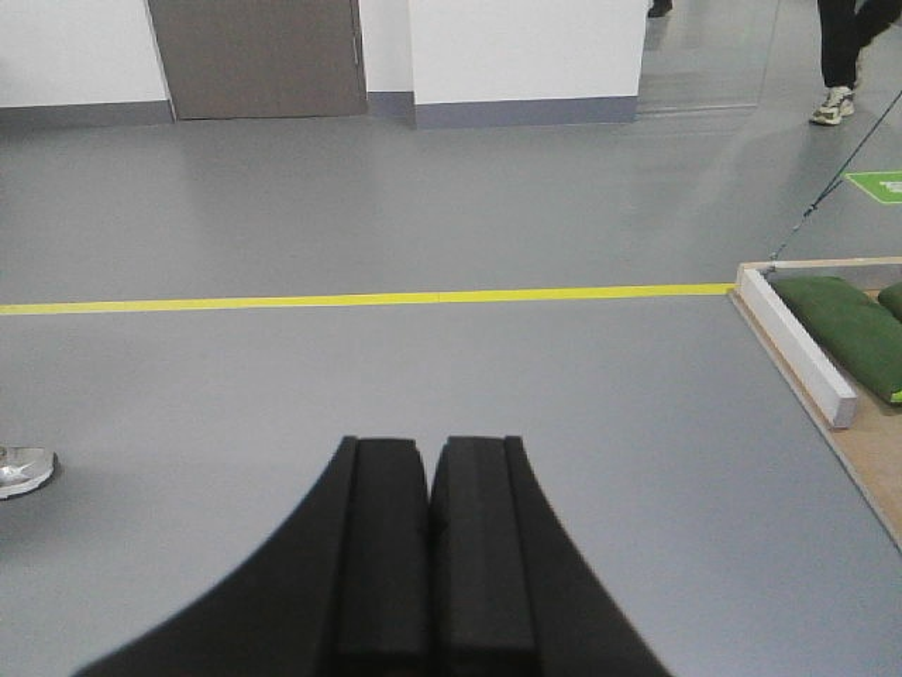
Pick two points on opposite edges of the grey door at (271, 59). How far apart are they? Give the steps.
Actual size ≈ 92.4 cm
Edges: (161, 59), (362, 59)
Size in pixels = 362 - 161 = 201 px
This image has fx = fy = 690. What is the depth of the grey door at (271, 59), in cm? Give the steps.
Distance = focal length × actual size / size in pixels = 690 × 92.4 / 201 = 317.2 cm
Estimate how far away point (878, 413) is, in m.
1.37
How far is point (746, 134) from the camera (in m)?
2.79
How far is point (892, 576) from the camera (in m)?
1.09
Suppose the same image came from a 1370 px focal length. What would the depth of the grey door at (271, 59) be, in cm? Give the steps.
Distance = focal length × actual size / size in pixels = 1370 × 92.4 / 201 = 629.8 cm
